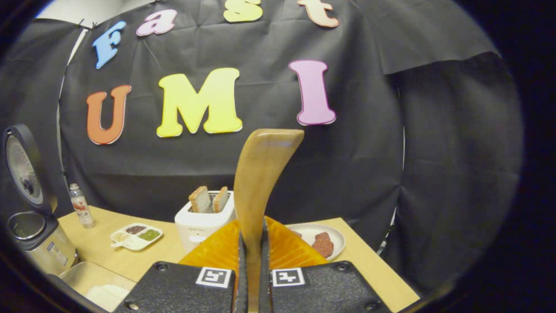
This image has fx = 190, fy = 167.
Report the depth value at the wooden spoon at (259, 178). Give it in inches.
3.7in
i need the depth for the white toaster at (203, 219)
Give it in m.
0.325m
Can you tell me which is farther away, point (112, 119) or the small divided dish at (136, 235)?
point (112, 119)
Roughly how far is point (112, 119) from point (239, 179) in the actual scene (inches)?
33.1in
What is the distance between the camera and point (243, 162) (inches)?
3.6in
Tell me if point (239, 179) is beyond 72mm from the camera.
yes
